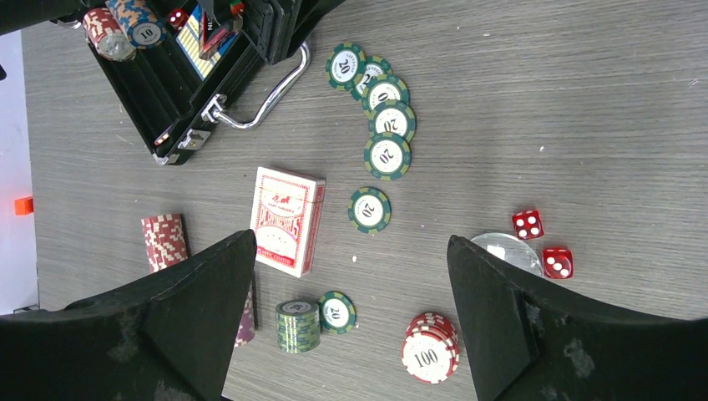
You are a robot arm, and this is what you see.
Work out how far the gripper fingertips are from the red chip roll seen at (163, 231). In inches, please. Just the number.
12.6
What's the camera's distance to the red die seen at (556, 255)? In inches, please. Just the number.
9.4
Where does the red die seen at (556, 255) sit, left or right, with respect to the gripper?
right
